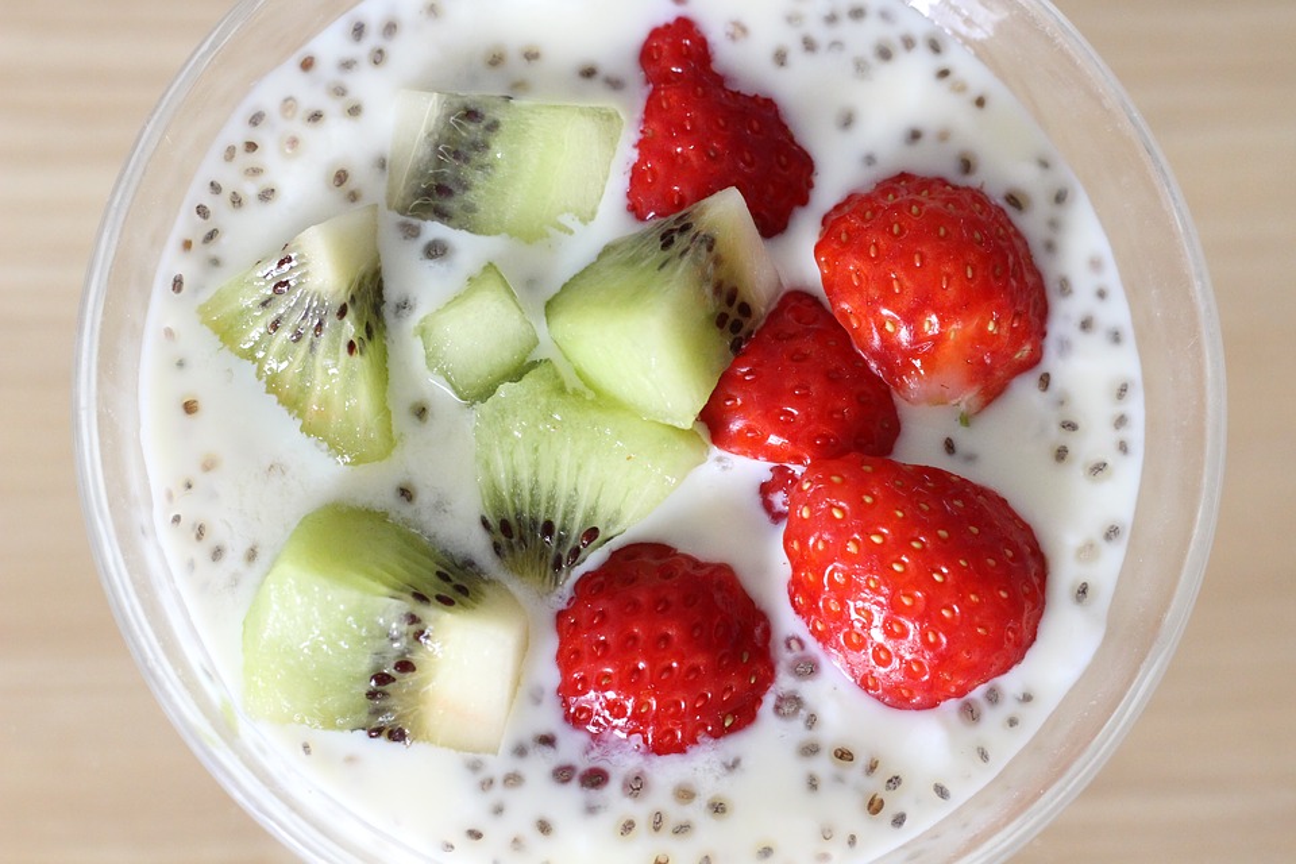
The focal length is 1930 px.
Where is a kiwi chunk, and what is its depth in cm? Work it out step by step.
Position in the image: (381, 637)
Endpoints: (257, 597), (519, 678)
Size in the image = √((519 − 257)² + (678 − 597)²) = 274 px
Physical size ≈ 2.3 cm
Distance = focal length × physical size ÷ size in the image = 1930 × 2.3 ÷ 274 = 16.2 cm
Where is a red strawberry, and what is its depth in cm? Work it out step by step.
Position in the image: (913, 577)
Endpoints: (794, 490), (1021, 658)
Size in the image = √((1021 − 794)² + (658 − 490)²) = 282 px
Physical size ≈ 2.4 cm
Distance = focal length × physical size ÷ size in the image = 1930 × 2.4 ÷ 282 = 16.4 cm
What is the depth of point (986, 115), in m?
0.18
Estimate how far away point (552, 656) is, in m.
0.17
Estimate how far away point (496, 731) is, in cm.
16.8
